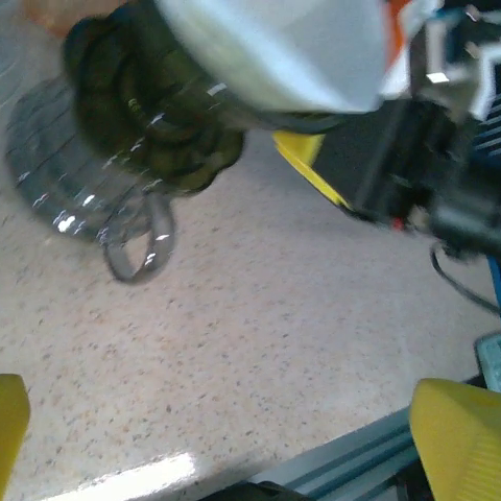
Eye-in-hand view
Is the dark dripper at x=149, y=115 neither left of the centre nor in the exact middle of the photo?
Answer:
no
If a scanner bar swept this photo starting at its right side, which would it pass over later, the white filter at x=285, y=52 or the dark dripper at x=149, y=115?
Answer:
the dark dripper
